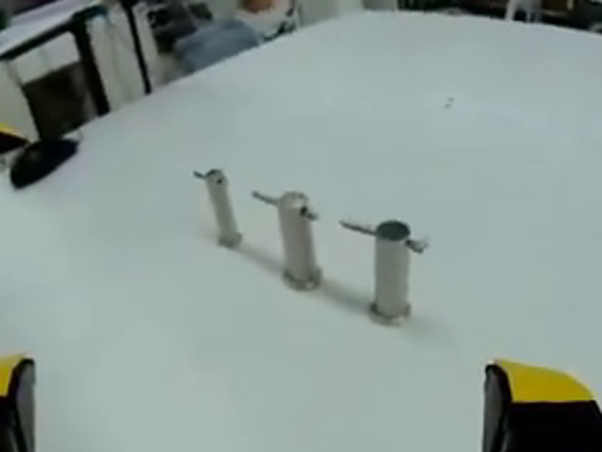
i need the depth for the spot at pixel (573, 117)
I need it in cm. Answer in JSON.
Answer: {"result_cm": 45.7}
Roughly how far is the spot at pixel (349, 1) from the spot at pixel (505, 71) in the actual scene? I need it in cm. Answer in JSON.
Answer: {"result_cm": 322.6}
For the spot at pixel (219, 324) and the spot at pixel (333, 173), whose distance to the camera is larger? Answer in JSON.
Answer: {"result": "spot at pixel (333, 173)"}
